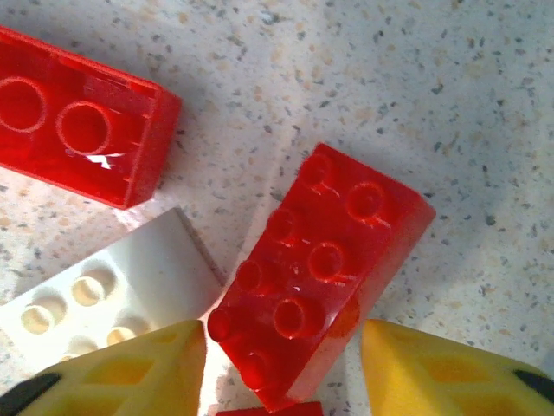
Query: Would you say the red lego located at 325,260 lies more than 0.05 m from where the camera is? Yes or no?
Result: yes
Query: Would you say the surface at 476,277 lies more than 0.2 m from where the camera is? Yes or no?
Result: no
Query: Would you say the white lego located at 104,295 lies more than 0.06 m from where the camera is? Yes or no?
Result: yes
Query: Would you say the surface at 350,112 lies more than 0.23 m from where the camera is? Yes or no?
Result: no
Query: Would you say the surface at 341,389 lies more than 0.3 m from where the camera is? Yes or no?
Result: no
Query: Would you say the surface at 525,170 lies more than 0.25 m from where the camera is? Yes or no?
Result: no
